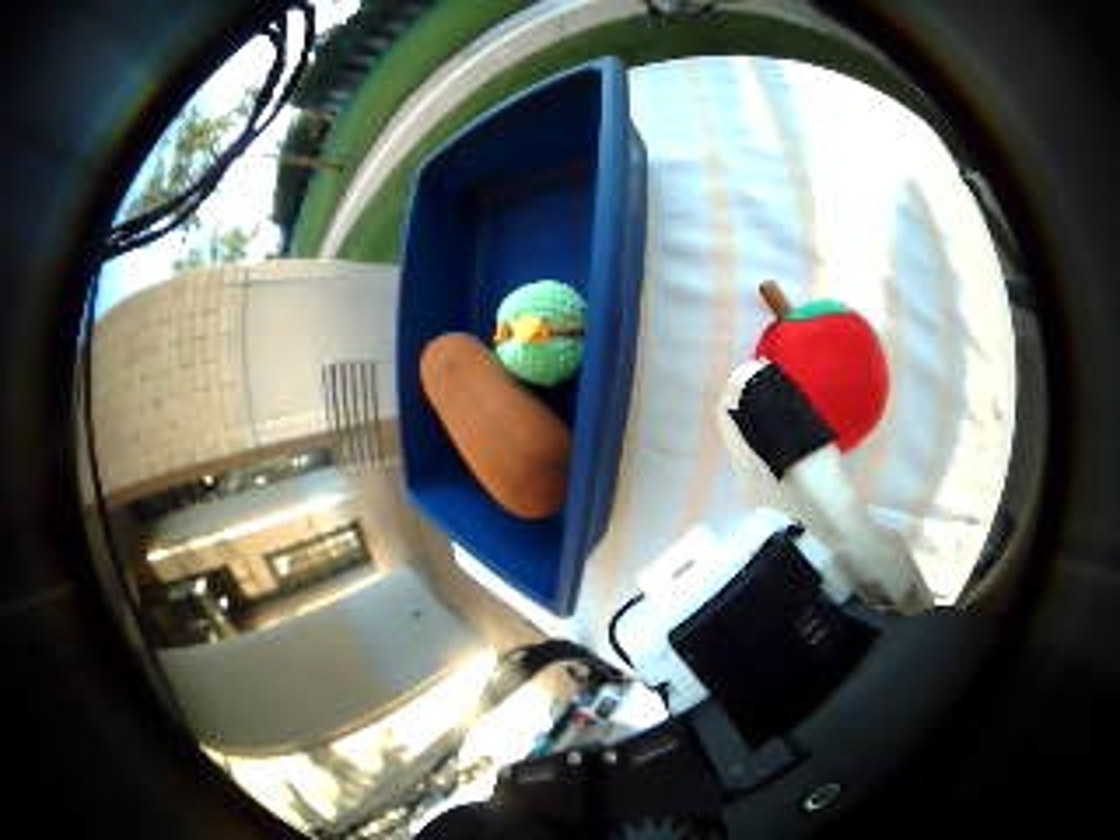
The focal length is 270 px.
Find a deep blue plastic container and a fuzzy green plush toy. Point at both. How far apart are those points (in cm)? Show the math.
Deep blue plastic container: pixel (530, 197), depth ≈ 23.8 cm
Fuzzy green plush toy: pixel (537, 337), depth ≈ 17.5 cm
Difference in the image plane ≈ 18.4 cm
Depth difference = 23.8 - 17.5 = 6.3 cm
Distance = √(difference in the image plane² + depth difference²) = √(18.4² + 6.3²) = 19.4 cm
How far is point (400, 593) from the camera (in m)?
3.092
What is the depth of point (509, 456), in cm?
17.4
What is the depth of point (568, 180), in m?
0.209
